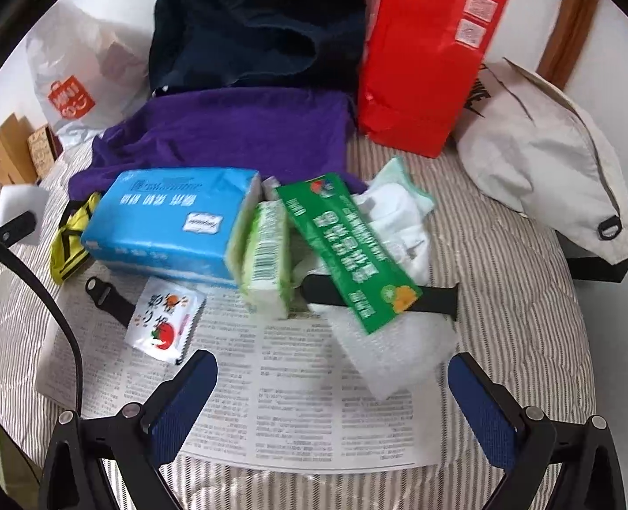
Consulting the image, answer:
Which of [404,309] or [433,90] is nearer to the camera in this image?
[404,309]

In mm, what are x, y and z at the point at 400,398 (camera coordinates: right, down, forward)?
(61, 102, 168)

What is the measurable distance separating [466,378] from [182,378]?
104 millimetres

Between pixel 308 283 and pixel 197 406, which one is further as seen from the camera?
pixel 308 283

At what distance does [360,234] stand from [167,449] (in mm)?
175

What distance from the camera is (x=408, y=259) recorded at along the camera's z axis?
0.20 m

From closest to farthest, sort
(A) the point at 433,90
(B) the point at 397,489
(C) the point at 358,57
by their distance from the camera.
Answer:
(B) the point at 397,489
(A) the point at 433,90
(C) the point at 358,57

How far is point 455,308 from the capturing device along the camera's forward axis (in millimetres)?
204

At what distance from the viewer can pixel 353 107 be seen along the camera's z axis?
33.0cm

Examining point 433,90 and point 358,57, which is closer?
point 433,90

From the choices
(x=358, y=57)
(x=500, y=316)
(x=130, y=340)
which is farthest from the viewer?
(x=358, y=57)

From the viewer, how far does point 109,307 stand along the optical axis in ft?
0.65

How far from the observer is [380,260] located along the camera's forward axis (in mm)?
191

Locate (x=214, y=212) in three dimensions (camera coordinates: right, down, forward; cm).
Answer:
(-7.1, -3.0, 18.2)

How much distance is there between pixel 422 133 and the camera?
0.965ft

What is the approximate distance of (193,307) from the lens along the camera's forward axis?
0.660 ft

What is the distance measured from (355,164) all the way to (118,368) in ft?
1.05

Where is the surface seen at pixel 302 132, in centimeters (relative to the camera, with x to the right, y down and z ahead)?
(-1.6, -15.6, 32.0)

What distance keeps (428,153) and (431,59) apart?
13.3 cm

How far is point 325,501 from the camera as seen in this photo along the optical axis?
5.15 inches

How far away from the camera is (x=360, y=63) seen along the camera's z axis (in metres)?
0.34

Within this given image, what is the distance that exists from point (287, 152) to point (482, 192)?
0.25 metres

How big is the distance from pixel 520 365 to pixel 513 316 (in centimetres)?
5.0
